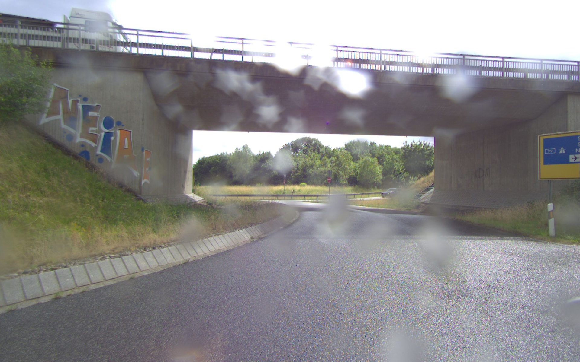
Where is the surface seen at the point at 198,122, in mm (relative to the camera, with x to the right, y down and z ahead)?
(-6246, -3898, 19869)

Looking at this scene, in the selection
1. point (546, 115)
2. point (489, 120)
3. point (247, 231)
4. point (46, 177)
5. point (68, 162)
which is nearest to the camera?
point (247, 231)

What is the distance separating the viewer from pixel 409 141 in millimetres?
77604

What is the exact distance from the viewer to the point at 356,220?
477 inches

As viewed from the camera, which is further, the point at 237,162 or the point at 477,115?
the point at 237,162

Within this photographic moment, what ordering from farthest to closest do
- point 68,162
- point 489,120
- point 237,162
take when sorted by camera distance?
point 237,162
point 489,120
point 68,162

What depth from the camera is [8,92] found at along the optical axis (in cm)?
959

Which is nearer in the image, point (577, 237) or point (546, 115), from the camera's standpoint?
point (577, 237)

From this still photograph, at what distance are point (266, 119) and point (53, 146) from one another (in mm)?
10997

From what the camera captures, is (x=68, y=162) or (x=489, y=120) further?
(x=489, y=120)

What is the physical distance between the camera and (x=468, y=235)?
347 inches

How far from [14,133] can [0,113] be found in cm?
63

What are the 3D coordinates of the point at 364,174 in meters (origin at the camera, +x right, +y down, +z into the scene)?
(14.74, -1.77, 60.96)

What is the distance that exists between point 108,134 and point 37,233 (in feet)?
22.0

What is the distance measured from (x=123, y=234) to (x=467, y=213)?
16.2m

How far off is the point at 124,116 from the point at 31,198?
5859mm

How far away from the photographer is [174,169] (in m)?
18.4

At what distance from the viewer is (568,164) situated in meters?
11.5

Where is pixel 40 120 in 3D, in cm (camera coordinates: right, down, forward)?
(-995, -239, 1178)

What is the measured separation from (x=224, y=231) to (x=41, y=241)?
3727 mm

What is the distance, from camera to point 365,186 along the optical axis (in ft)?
202

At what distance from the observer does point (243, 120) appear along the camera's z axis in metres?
18.9

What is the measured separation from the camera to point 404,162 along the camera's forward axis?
74287mm
